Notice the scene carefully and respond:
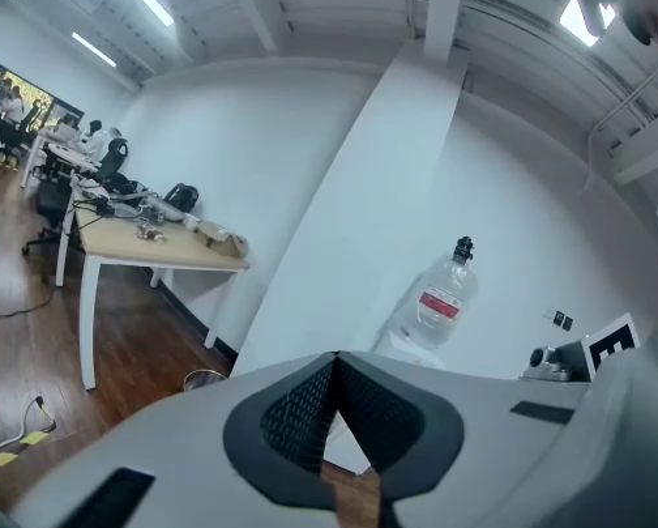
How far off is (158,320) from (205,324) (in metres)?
0.383

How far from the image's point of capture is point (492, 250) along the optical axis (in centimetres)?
102.3

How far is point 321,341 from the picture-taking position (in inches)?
38.65

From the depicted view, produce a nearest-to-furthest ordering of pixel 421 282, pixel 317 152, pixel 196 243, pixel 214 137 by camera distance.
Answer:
pixel 421 282, pixel 196 243, pixel 317 152, pixel 214 137

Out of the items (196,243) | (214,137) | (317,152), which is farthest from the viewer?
(214,137)

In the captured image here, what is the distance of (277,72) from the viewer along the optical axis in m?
1.508

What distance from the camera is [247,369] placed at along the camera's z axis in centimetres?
107.3

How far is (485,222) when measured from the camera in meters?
1.042

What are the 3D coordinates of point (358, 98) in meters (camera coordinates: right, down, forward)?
(0.231, -1.337, 1.279)

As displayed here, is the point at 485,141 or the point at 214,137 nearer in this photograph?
the point at 485,141

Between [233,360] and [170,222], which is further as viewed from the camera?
[233,360]

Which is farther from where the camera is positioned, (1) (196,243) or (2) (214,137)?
(2) (214,137)

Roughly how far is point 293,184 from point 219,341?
1329 millimetres

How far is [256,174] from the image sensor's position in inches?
56.22

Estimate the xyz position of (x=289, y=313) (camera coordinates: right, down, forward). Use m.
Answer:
(-0.212, 0.262, 1.032)

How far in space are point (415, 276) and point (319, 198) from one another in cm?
72.9

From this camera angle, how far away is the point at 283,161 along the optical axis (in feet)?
4.527

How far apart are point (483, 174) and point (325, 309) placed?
1.361 metres

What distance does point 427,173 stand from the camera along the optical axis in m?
0.907

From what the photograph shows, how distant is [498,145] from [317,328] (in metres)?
1.769

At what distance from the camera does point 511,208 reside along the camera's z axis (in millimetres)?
999

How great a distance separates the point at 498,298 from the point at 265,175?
1846 millimetres

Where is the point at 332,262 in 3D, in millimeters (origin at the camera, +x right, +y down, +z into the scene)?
(16, -10, 995)
